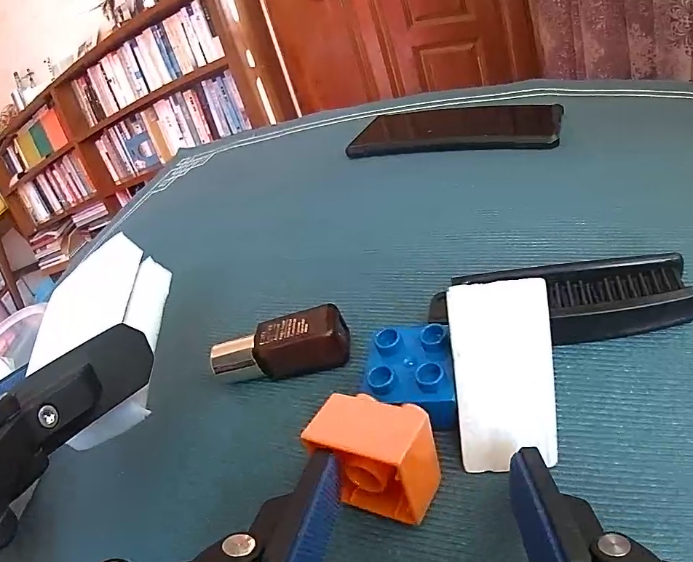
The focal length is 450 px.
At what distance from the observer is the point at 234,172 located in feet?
1.40

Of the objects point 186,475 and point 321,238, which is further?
point 321,238

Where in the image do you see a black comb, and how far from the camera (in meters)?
[619,296], 0.134 meters

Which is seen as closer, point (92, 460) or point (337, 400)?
point (337, 400)

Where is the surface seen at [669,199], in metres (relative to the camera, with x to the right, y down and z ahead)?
(0.167, -0.050, 0.189)

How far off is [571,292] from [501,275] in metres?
0.03

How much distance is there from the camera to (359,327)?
0.19 m

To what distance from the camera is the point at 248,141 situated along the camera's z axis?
0.50 meters

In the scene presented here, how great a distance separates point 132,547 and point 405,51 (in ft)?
4.19

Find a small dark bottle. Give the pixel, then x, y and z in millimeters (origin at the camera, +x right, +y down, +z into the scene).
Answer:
[291,343], at (-21, 23, 169)

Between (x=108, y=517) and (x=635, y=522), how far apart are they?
200 millimetres

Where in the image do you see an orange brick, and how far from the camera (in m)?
(382, 459), 0.102 m

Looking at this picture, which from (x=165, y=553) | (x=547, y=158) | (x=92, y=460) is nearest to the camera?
(x=165, y=553)

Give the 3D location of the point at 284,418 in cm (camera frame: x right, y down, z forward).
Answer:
(-2.5, 5.2, 16.5)

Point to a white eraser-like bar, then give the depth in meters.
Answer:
(506, 368), 0.120 meters

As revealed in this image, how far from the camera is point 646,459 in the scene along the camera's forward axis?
0.331ft

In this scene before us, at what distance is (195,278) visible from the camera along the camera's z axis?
28.0cm

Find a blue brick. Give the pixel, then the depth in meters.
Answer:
(411, 372), 0.138 meters

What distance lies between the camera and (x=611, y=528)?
0.09 m

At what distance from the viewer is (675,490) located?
0.294ft

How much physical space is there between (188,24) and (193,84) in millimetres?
200

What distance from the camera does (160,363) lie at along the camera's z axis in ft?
0.73
